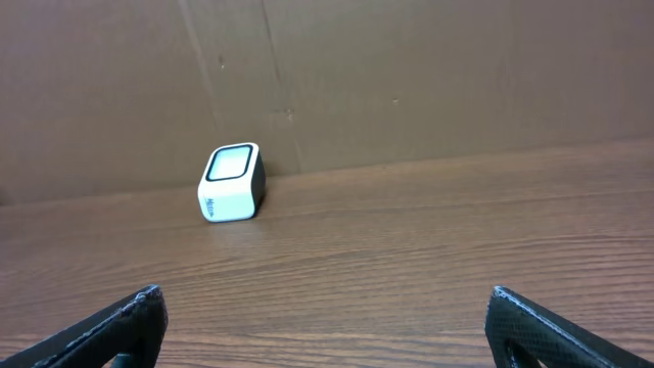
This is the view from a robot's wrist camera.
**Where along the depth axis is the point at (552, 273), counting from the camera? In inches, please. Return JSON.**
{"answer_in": 12.5}

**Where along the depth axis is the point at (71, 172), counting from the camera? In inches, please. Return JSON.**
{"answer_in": 29.6}

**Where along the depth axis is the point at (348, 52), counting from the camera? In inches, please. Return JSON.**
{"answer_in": 21.5}

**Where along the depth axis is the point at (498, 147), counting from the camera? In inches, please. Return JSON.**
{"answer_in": 22.7}

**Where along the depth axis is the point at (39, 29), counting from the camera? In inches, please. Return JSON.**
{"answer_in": 24.1}

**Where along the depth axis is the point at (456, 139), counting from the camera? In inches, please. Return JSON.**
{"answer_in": 22.9}

